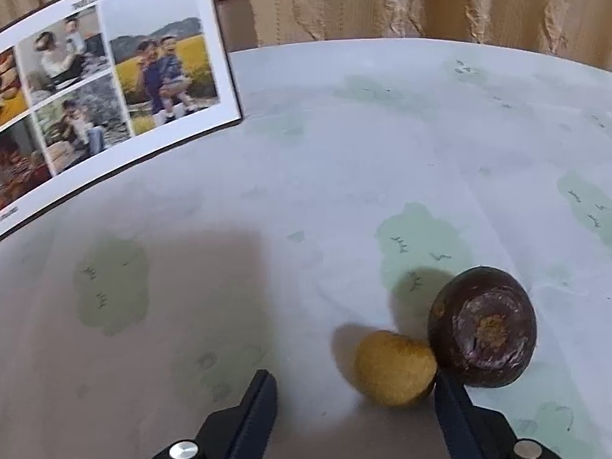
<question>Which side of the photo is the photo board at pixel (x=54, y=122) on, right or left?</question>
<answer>left</answer>
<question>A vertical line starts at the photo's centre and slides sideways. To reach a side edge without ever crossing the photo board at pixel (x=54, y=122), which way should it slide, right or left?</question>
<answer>right</answer>
